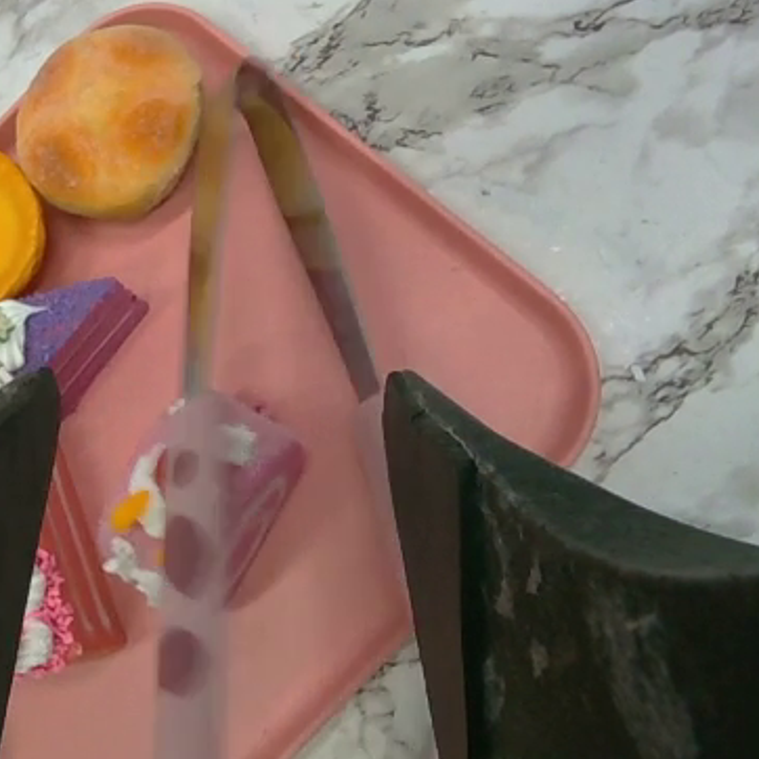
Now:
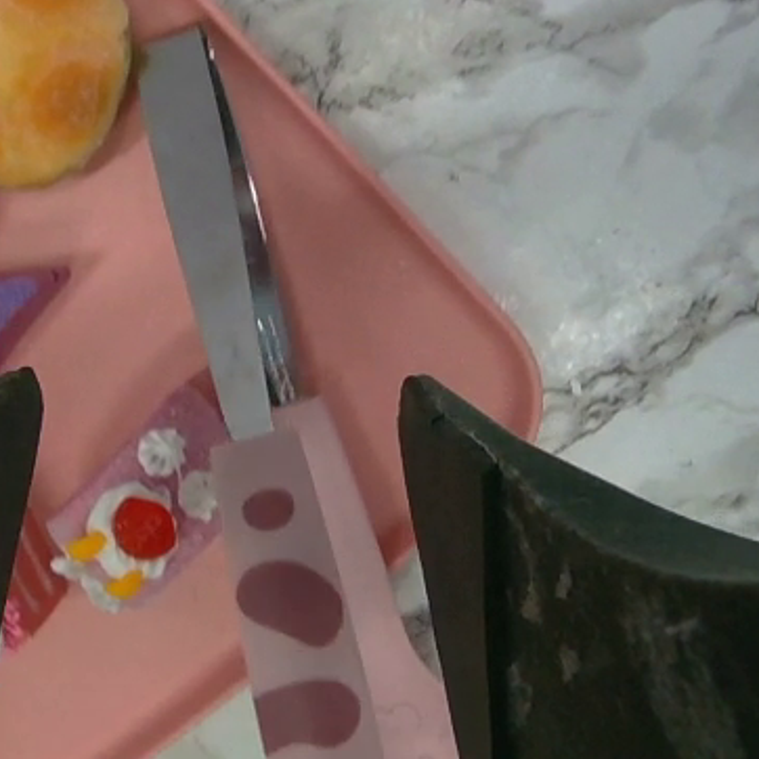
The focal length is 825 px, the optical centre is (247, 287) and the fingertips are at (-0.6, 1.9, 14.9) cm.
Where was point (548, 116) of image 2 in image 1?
[561, 133]
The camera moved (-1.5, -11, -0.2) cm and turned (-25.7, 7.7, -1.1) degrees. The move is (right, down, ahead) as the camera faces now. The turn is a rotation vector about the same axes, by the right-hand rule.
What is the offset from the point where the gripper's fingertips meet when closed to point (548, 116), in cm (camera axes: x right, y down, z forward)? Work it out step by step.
Match in image 1: (561, 133)
Lens distortion: small
With the camera's turn undone = (561, 133) rotated by (25.7, -7.7, 1.1) degrees = (496, -292)
Shift in y = -292 − 116 = -408 px
Pixels from centre = -292 − 287 = -579 px
Depth = (focal length × move down − pixels from centre × move ahead) ÷ shift = (825 × (-11) − (-579) × (-0.2)) ÷ (-408) = (-9075 − 115.8) ÷ (-408) = -9190.8 ÷ (-408) = 22.5 cm
Right of the camera = (x − centre x) × depth ÷ focal length = (548 − 247) × 22.5 ÷ 825 = 8.2 cm
Down from the camera = (y − centre y) × depth ÷ focal length = (116 − 287) × 22.5 ÷ 825 = -4.7 cm
Offset = (right, down, depth) − fingertips = (8.2, -4.7, 22.5) − (-0.6, 1.9, 14.9) = (8.8, -6.6, 7.6) cm
If I closed now, would that point be between the fingertips? no
